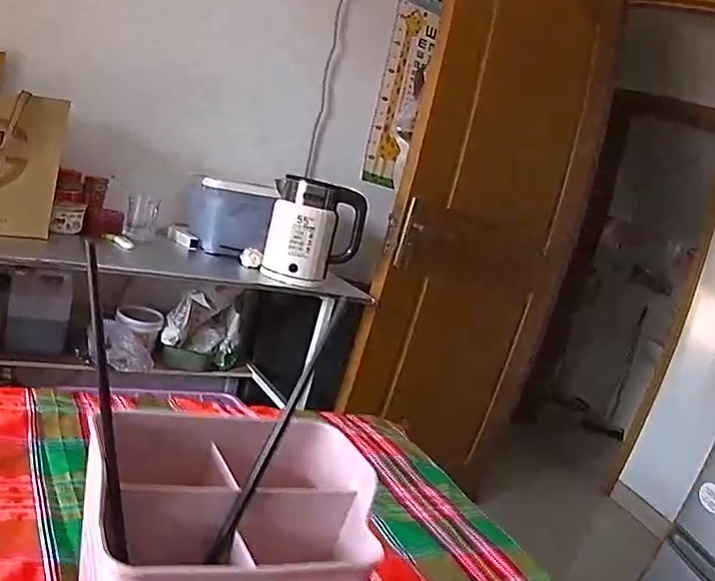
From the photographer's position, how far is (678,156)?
3213 millimetres

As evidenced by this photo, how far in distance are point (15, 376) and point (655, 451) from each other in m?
2.767

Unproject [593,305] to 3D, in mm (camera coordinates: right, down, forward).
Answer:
(1476, 19, 3642)

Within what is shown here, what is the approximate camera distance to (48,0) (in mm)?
1319

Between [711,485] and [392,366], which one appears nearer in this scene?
[711,485]

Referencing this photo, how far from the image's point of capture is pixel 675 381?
8.840 feet

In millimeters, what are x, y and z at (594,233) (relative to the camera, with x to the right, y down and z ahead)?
(1399, -398, 3428)

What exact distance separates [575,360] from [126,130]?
3.025 metres

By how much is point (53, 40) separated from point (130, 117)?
11.73 inches

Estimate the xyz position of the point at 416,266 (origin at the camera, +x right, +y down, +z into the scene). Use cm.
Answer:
(15.3, -6.5, 157.1)

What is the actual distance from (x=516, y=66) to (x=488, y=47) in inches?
5.02

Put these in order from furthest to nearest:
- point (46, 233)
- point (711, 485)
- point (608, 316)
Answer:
point (608, 316) → point (46, 233) → point (711, 485)

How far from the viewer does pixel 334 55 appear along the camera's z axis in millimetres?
1772

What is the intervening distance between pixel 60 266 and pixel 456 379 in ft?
3.898

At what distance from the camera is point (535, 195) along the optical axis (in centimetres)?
180.4

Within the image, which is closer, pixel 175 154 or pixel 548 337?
pixel 175 154

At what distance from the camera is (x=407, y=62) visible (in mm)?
1908

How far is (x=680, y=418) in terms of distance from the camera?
104.08 inches

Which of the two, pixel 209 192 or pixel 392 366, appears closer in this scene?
pixel 209 192

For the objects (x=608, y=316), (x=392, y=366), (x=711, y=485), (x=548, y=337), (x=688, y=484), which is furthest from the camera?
(x=608, y=316)

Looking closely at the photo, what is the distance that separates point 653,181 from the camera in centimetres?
355.5

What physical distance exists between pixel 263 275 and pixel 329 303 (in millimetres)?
168

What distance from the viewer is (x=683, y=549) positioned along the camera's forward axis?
97.1cm
